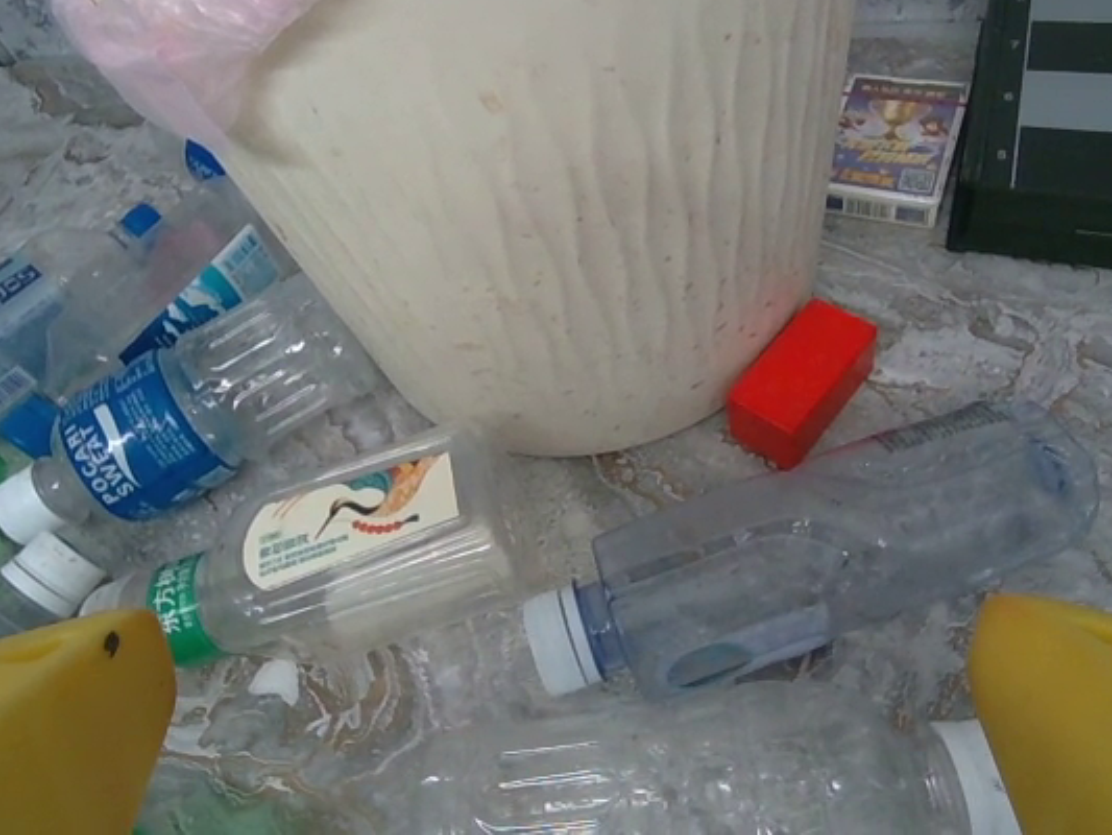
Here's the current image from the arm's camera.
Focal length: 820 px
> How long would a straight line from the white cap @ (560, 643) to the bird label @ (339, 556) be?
About 7.7 centimetres
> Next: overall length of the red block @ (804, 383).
About 6.8 centimetres
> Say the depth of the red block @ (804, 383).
About 30.6 centimetres
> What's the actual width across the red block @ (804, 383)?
About 3.9 centimetres
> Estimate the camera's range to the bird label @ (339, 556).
About 26.6 centimetres
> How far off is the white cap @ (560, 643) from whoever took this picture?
About 25.2 centimetres
